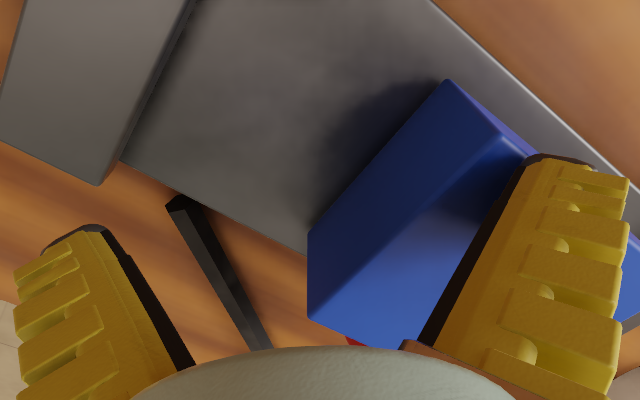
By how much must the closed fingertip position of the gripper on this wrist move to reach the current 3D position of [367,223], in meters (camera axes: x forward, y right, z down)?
(0.019, 0.018, -0.001)

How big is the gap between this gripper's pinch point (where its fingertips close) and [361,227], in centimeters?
2.7

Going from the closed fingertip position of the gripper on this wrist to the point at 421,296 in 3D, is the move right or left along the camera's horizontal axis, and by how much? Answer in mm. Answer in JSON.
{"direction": "right", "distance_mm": 37}

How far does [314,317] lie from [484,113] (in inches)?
3.48

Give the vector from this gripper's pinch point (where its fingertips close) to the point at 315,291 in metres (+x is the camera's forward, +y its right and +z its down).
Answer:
(0.027, 0.000, 0.025)

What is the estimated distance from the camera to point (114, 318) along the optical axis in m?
0.08

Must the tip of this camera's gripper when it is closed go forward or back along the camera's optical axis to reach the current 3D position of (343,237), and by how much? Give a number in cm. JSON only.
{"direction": "forward", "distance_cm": 3.0}

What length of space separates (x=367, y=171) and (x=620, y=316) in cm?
10.8

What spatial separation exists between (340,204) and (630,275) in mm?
104

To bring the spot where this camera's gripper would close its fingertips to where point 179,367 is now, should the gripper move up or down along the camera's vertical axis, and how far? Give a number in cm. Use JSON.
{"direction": "down", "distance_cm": 2.0}

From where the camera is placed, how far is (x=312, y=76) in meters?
0.14

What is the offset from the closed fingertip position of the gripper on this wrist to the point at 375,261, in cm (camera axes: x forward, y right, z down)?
(0.8, 2.0, 1.0)

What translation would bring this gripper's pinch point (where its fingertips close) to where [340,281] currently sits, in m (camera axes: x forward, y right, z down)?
(0.015, 0.009, 0.018)

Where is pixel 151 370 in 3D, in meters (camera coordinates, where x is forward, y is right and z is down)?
(0.067, -0.029, 0.029)

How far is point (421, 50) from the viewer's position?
0.14 meters

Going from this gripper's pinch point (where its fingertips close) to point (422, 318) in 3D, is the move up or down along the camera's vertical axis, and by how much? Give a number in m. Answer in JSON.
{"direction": "down", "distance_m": 0.034}

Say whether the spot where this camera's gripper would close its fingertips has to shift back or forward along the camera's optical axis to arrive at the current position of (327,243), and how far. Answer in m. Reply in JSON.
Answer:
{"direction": "forward", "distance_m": 0.039}

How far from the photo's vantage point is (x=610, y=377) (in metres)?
0.06

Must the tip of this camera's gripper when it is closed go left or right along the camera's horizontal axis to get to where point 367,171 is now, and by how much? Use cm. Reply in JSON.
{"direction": "right", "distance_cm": 2.1}

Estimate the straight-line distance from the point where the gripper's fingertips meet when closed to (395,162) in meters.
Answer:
0.04
